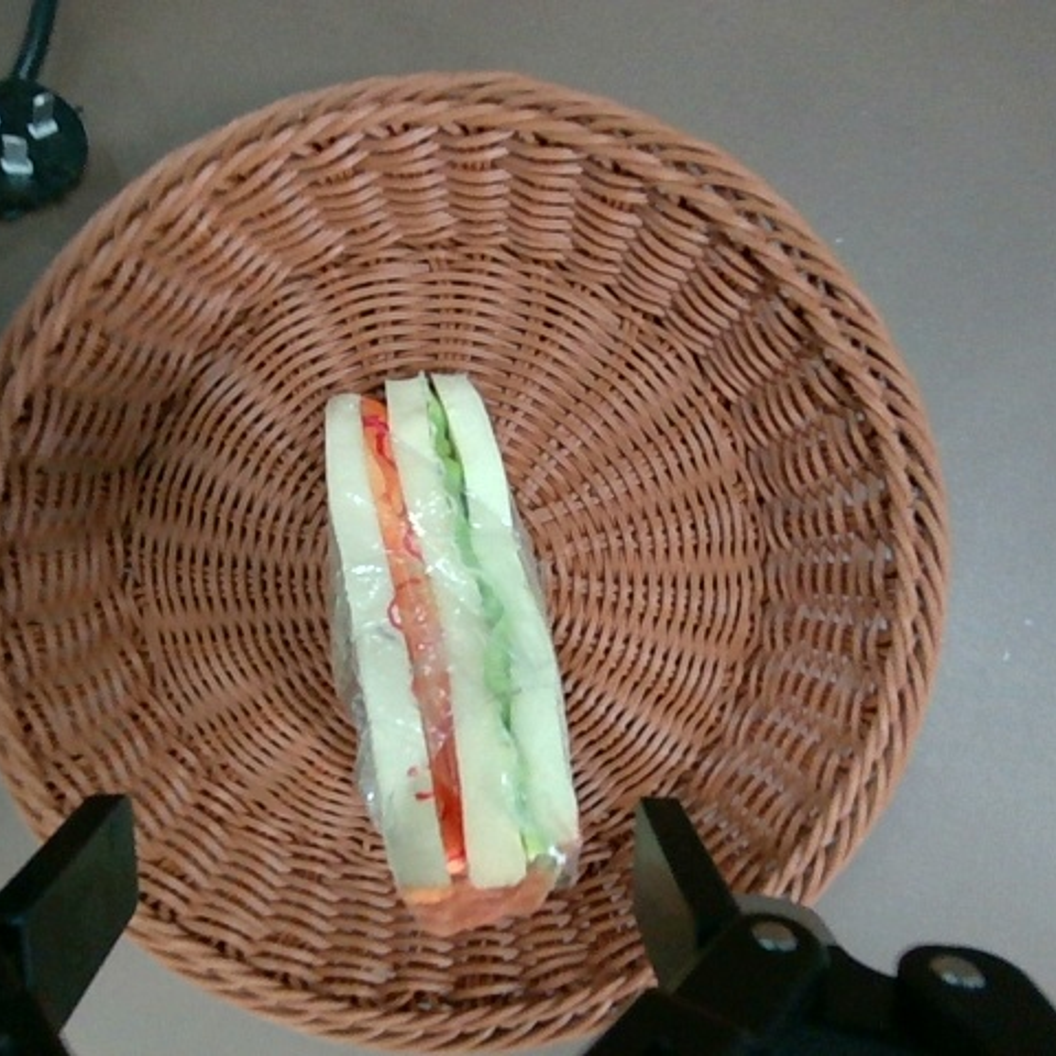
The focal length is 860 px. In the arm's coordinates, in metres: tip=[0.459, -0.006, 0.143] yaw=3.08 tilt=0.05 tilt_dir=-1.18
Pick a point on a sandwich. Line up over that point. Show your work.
Sandwich: pixel (443, 641)
Spot straight below the gripper: (404, 749)
Offset right in the image ≈ 0.008 m
Offset up in the image ≈ 0.021 m
Image right, in the arm's axes = (cos(yaw), sin(yaw)) = (cos(3.08), sin(3.08)) = (-0.998, 0.062)
Image up, in the arm's axes = (-sin(yaw), cos(yaw)) = (-0.062, -0.998)
Move = offset right × image right + offset up × image up = 0.008 × (-0.998, 0.062) + 0.021 × (-0.062, -0.998) = (-0.009, -0.020) m
New position = tip + move = (0.459, -0.006) + (-0.009, -0.020) = (0.450, -0.026) m
Distance to move = √((-0.009)² + (-0.020)²) = 0.022 m
Lined up already (within 0.02 m)? 0.022 ≥ 0.02, so no
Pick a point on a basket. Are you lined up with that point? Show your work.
Basket: pixel (733, 441)
Spot straight below the gripper: (404, 749)
Offset right in the image ≈ 0.103 m
Offset up in the image ≈ 0.068 m
Image right, in the arm's axes = (cos(yaw), sin(yaw)) = (cos(3.08), sin(3.08)) = (-0.998, 0.062)
Image up, in the arm's axes = (-sin(yaw), cos(yaw)) = (-0.062, -0.998)
Move = offset right × image right + offset up × image up = 0.103 × (-0.998, 0.062) + 0.068 × (-0.062, -0.998) = (-0.107, -0.061) m
New position = tip + move = (0.459, -0.006) + (-0.107, -0.061) = (0.352, -0.067) m
Distance to move = √((-0.107)² + (-0.061)²) = 0.123 m
Lined up (within 0.02 m)? 0.123 ≥ 0.02, so no
